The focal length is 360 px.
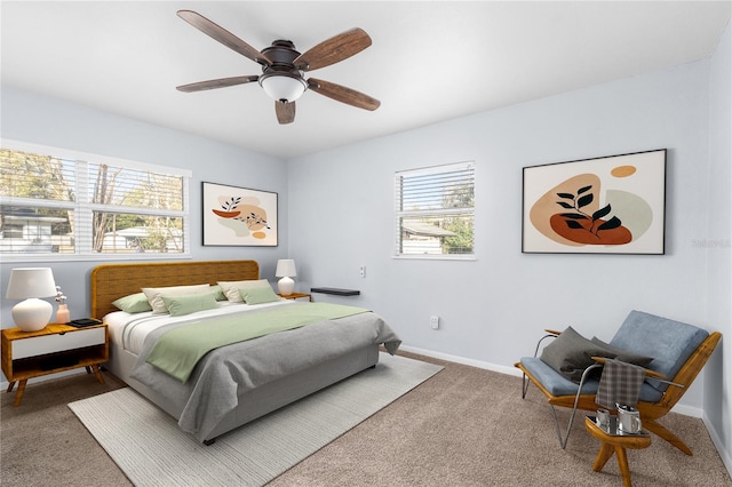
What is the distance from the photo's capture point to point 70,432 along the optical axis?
7.93 feet

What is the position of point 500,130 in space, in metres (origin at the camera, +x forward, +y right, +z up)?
(3.59, 1.36, 1.14)

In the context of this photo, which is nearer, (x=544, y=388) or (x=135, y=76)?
(x=544, y=388)

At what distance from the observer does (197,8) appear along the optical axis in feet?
6.81

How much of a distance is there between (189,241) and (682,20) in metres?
4.89

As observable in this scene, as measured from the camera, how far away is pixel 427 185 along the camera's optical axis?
4219mm

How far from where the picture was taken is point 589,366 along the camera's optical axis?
7.41 ft

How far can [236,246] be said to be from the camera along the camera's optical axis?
16.1ft

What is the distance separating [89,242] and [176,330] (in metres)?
1.78

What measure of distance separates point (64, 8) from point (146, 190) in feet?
7.40

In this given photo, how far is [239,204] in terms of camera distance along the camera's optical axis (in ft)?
16.1

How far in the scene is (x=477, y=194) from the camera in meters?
3.77

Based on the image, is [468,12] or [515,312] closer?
[468,12]

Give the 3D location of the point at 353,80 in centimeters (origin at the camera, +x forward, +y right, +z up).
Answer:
(296, -10, 136)

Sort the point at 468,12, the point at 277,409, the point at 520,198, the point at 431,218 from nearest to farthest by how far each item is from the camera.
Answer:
the point at 468,12 → the point at 277,409 → the point at 520,198 → the point at 431,218

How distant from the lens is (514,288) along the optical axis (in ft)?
11.5

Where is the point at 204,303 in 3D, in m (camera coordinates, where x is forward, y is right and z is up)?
(3.72, -1.69, -0.63)

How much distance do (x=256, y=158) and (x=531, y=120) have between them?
11.9 ft

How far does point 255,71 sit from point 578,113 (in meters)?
2.79

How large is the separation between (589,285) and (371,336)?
2.01m

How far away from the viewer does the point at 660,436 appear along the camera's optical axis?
2.17 m

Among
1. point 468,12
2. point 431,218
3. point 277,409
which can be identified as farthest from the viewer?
point 431,218

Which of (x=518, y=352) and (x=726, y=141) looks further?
(x=518, y=352)
